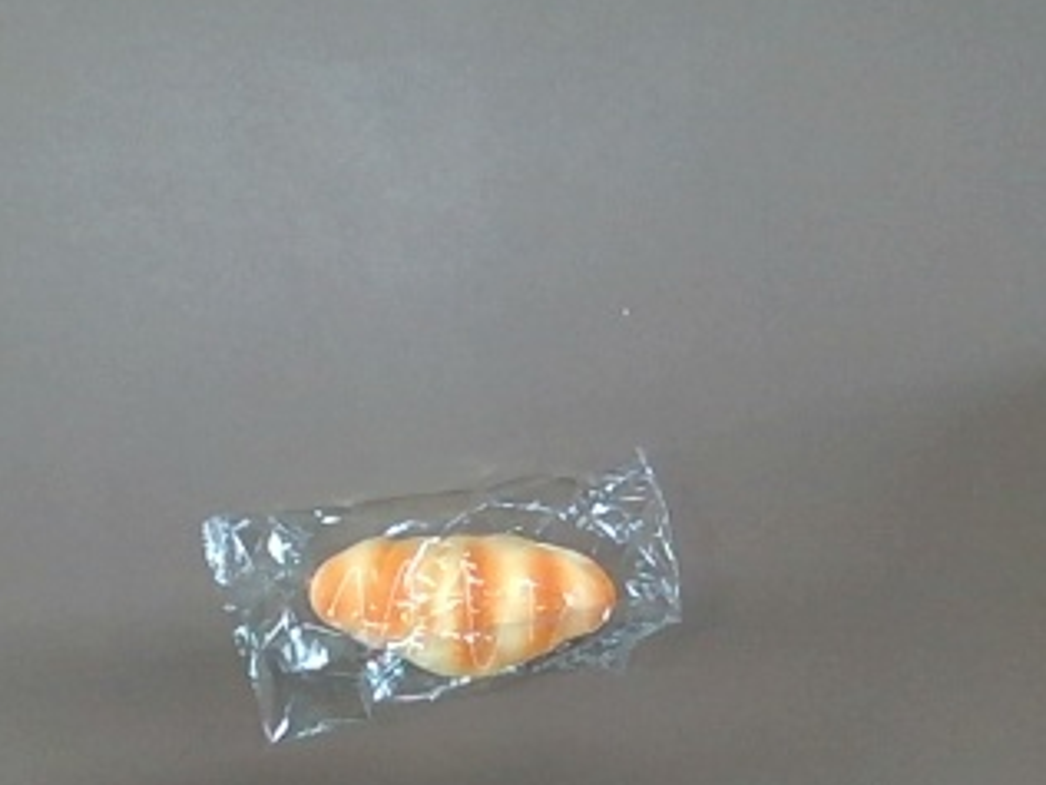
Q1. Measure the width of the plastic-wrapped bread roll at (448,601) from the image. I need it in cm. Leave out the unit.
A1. 6.5

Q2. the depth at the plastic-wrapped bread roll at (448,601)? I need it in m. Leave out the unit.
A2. 0.544

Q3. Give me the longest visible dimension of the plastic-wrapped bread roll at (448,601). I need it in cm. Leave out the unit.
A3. 13.1

